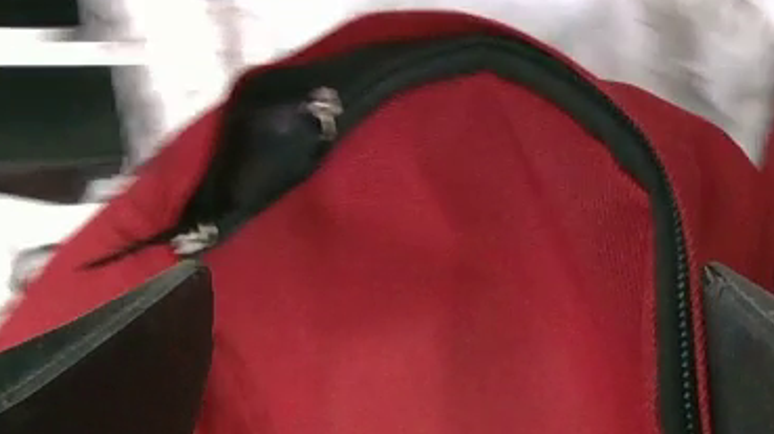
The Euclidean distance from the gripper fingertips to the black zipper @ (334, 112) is 9.4 cm.
